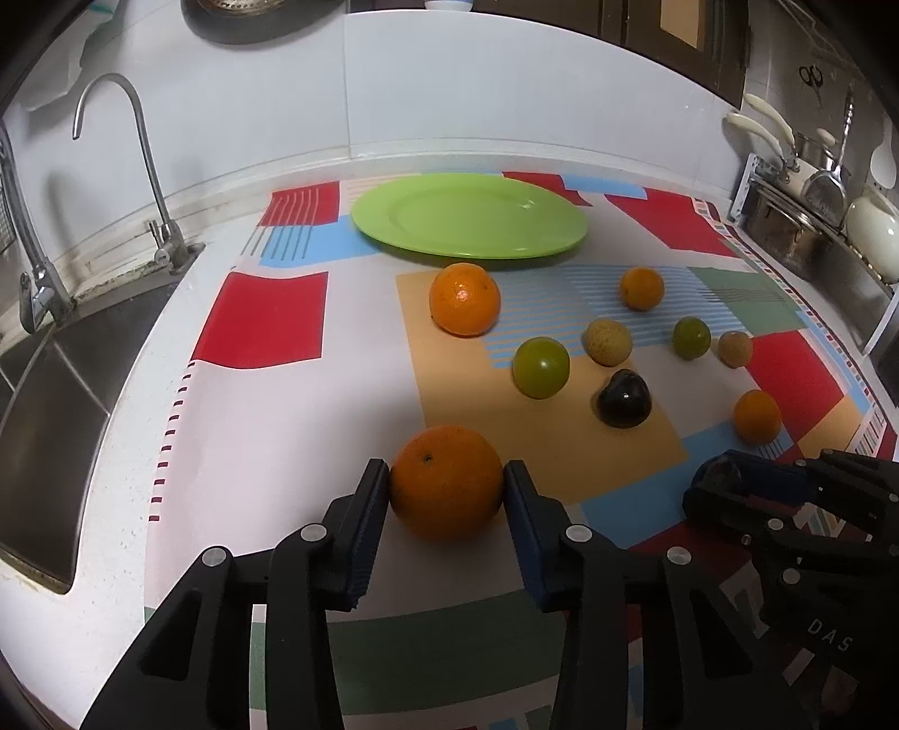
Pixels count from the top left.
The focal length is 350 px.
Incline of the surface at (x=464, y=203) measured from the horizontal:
4°
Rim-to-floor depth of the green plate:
15 mm
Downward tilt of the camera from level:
47°
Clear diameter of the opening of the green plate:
192 mm
